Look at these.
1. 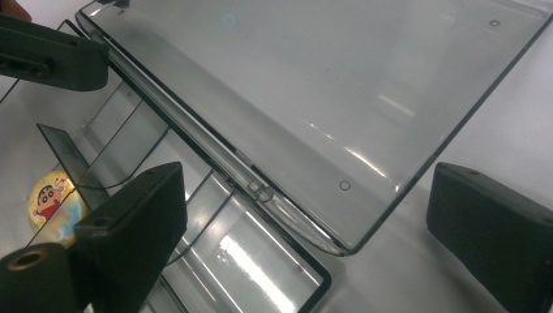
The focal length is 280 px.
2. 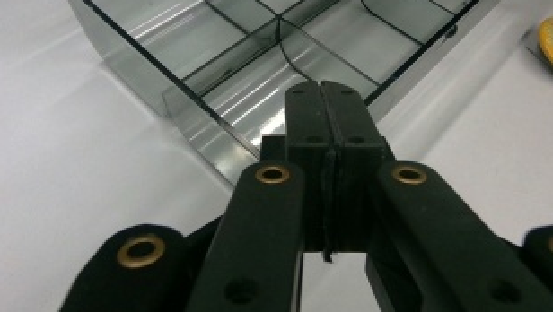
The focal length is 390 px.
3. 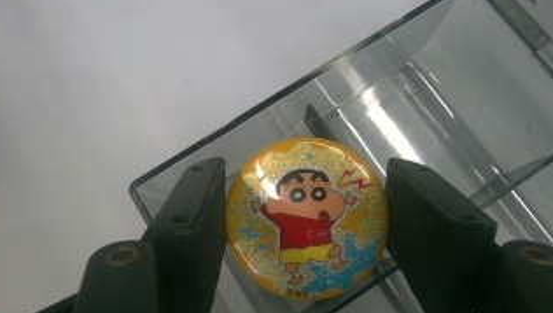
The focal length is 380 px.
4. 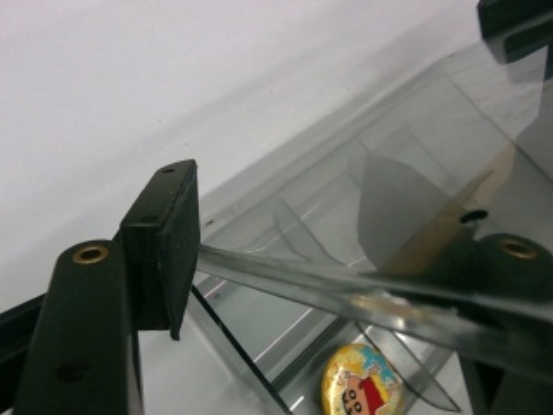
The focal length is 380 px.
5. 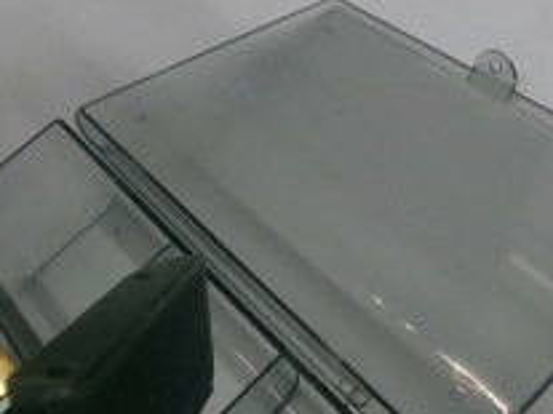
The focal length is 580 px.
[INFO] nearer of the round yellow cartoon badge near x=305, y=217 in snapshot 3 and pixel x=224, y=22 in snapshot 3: round yellow cartoon badge near x=305, y=217 in snapshot 3
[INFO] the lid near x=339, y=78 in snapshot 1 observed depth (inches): 5
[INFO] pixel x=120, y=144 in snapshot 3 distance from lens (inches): 6
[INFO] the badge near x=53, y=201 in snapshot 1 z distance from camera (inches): 6
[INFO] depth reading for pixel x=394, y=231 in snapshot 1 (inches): 4
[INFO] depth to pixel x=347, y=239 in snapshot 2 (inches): 3
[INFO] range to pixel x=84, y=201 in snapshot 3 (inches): 6
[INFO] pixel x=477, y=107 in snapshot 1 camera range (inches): 4
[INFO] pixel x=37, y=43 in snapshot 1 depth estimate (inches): 4
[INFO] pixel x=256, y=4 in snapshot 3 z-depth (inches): 7
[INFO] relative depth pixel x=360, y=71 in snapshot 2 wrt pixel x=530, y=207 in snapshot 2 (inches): 1
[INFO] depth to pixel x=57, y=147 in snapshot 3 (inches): 6
